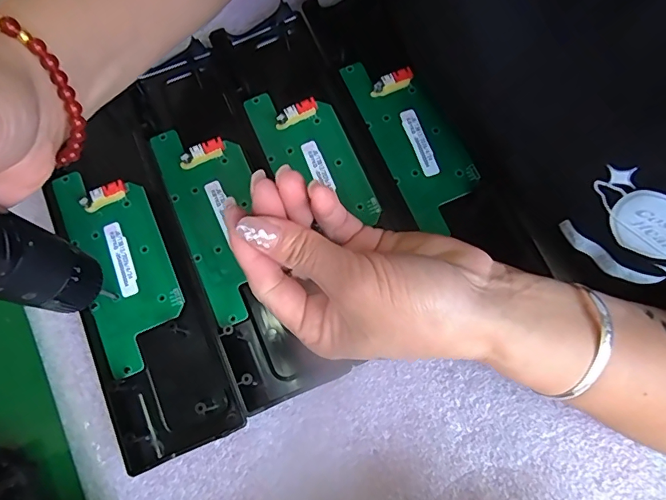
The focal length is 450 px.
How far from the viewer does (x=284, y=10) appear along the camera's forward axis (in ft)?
1.08

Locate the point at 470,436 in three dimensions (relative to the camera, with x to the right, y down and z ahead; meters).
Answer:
(0.082, 0.111, 0.264)

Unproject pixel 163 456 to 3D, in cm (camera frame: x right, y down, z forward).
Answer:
(-9.8, 11.9, 24.9)

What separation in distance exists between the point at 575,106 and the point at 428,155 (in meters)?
0.11

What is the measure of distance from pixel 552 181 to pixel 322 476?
204 mm

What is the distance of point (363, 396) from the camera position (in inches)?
10.63

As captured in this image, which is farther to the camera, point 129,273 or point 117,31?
point 129,273

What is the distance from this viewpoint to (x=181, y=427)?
258mm

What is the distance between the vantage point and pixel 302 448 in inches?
10.24

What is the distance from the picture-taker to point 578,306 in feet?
0.67

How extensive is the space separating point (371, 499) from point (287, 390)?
0.256ft

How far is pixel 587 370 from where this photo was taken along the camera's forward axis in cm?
19.5

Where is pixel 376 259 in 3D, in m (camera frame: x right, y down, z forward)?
(0.018, 0.004, 0.187)

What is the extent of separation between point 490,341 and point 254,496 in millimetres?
165

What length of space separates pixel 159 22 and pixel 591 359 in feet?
0.84

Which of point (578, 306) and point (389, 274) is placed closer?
point (389, 274)

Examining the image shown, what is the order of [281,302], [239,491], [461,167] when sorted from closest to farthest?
[281,302] → [239,491] → [461,167]

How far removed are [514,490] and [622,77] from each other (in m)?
0.22

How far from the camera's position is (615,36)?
0.578 ft

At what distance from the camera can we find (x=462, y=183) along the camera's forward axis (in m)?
0.29

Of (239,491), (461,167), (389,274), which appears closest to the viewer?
(389,274)

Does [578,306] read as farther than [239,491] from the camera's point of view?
No

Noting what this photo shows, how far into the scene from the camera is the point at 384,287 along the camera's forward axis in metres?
0.18
